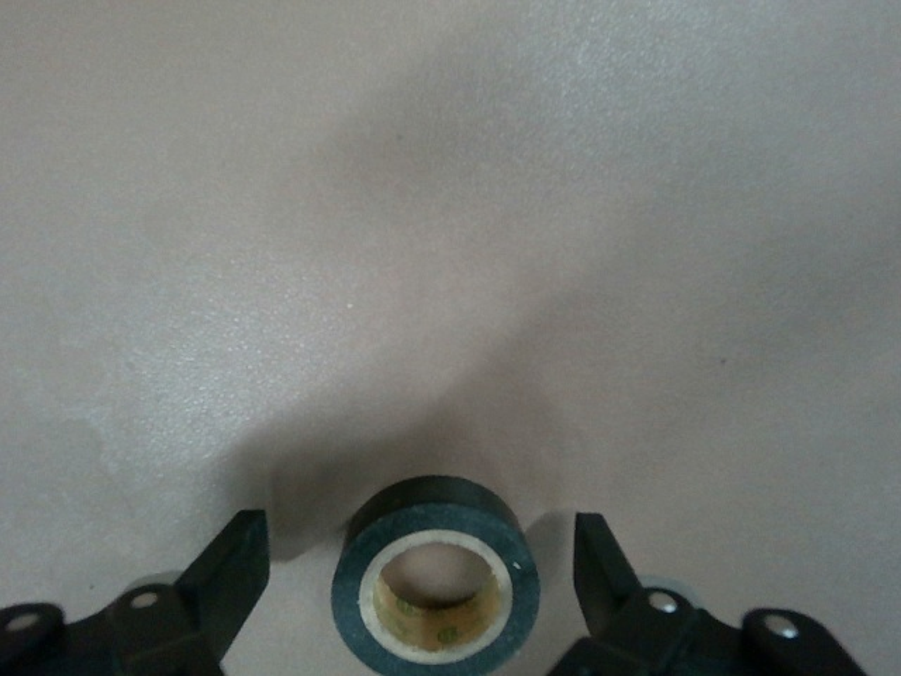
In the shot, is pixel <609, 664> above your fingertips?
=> no
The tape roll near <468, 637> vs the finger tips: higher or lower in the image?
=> lower
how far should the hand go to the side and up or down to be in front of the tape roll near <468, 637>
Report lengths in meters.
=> right 0.014 m / down 0.014 m
